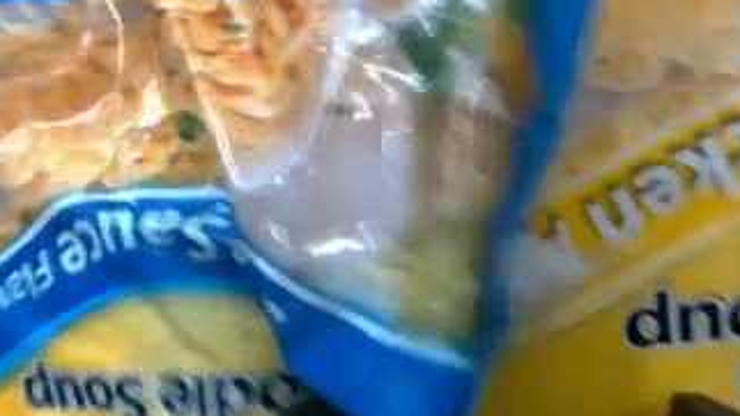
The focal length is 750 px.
<question>Determine whether the spot at pixel (58, 373) or the spot at pixel (419, 348) is closer to the camera.</question>
<answer>spot at pixel (419, 348)</answer>
<question>Calculate the distance from the spot at pixel (419, 348) to the spot at pixel (398, 382). Measure in cm. Leave out the unit.</question>
<answer>0.5</answer>
<question>what depth is the spot at pixel (396, 233) at
Measure in cm. Leave out the unit.</question>
<answer>8.7</answer>
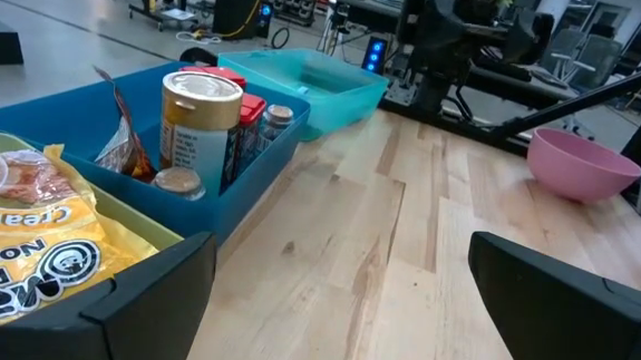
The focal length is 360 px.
<question>Determine whether the spot at pixel (283, 3) or the spot at pixel (398, 106) is closer to the camera.</question>
<answer>spot at pixel (398, 106)</answer>
<question>Calculate the distance from the spot at pixel (299, 300) to the spot at pixel (283, 3). Measure in cm. Leave out the unit.</question>
<answer>578.5</answer>
<question>what depth is the spot at pixel (183, 120) at
Measure in cm. Leave out the unit.</question>
<answer>25.7</answer>
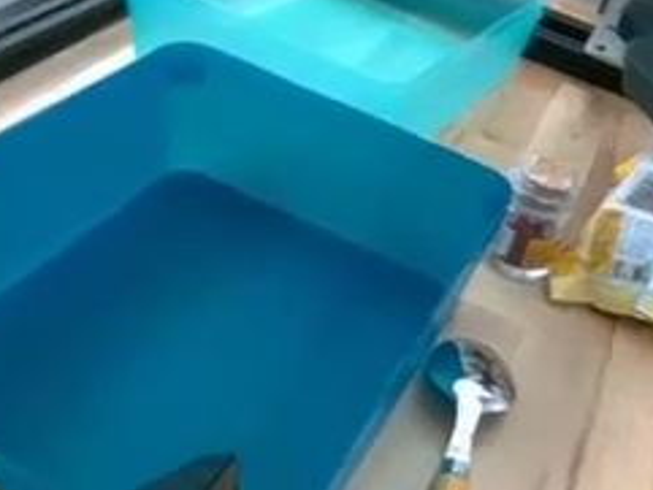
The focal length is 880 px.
<question>Determine whether the spot at pixel (551, 36) or the spot at pixel (128, 258) is closer to the camera.</question>
<answer>spot at pixel (128, 258)</answer>
<question>Calculate the distance from the spot at pixel (128, 258) to the spot at pixel (331, 402). Measure in cm. Leave out the unit.</question>
<answer>12.1</answer>
<question>what depth is the spot at pixel (107, 96) at
Measure in cm. Leave out the unit.</question>
<answer>42.1</answer>
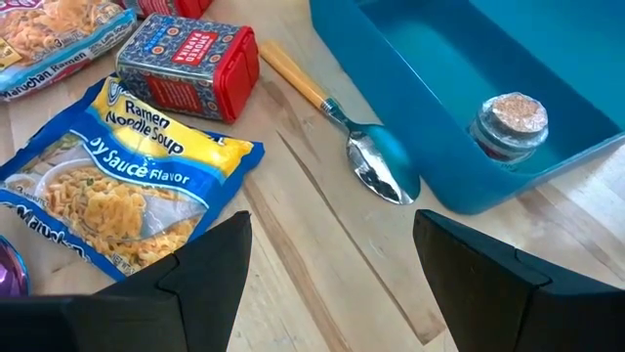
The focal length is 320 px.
<question>Determine whether the spot at pixel (235, 66) or the spot at pixel (80, 234) is closer to the camera.</question>
<answer>spot at pixel (80, 234)</answer>
<question>Calculate the distance from the spot at pixel (274, 183) to the spot at pixel (20, 197). Measure in cm. Leave out the unit.</question>
<answer>15.3</answer>
<question>what depth is the spot at pixel (267, 326) at
Measure in cm. Leave out the unit.</question>
<answer>17.5</answer>
